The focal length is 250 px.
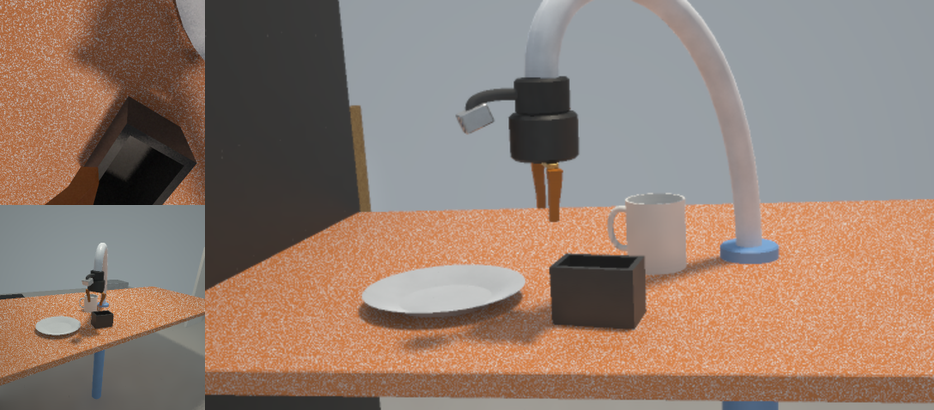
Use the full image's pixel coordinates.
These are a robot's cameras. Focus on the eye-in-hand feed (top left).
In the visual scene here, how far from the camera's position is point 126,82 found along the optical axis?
9.78 inches

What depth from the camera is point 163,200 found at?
20.1 centimetres

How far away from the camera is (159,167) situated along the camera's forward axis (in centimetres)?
23.3

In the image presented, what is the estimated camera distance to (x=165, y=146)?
18.6 cm

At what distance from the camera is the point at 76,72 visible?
0.252 meters

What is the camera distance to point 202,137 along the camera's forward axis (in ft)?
0.841
